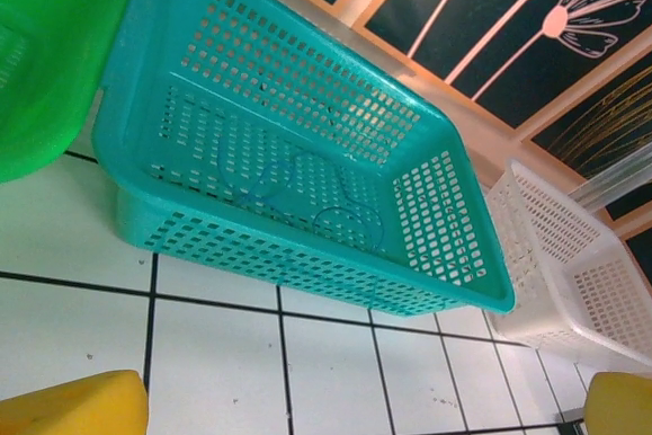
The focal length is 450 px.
direction to move the teal basket at (x=266, y=154) to reach the green basket at (x=61, y=3), left or right: left
The answer for where the teal basket at (x=266, y=154) is vertically in the image relative to the green basket at (x=61, y=3) is down.
